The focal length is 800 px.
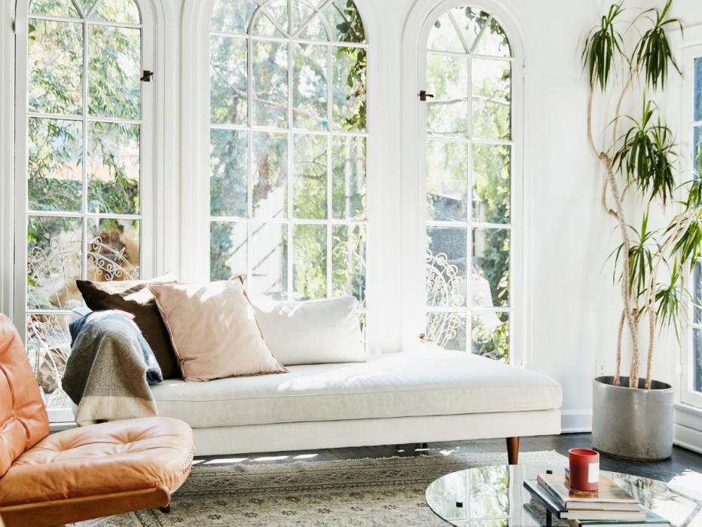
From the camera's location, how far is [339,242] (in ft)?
14.6

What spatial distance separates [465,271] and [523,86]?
115cm

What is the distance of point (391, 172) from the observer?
4.51m

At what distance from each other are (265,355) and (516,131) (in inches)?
84.0

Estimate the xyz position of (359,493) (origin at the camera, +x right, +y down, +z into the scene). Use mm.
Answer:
(37, 1003, 3490)

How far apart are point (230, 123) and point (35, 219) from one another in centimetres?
111

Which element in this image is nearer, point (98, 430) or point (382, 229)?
point (98, 430)

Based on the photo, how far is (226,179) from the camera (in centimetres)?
423

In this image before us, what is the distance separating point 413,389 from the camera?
3.54 metres

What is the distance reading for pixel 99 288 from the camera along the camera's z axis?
3560 millimetres

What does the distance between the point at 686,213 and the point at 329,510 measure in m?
2.41

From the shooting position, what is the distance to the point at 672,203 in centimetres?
468

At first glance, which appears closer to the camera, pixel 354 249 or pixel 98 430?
pixel 98 430

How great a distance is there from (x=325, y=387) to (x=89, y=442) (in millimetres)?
1101

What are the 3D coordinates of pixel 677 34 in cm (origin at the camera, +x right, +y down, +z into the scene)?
(186, -130, 461)

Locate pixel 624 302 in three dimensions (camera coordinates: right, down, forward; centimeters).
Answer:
(154, 22, 456)

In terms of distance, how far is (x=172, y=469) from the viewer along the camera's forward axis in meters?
2.36

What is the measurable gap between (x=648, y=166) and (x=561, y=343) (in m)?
1.14

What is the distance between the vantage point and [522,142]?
476 cm

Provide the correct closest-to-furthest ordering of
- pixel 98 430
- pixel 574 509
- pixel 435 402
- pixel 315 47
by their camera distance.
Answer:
pixel 574 509 → pixel 98 430 → pixel 435 402 → pixel 315 47

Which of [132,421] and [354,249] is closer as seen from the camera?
[132,421]

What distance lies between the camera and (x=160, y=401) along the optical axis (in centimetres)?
317

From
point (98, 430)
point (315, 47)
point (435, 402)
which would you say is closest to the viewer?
point (98, 430)
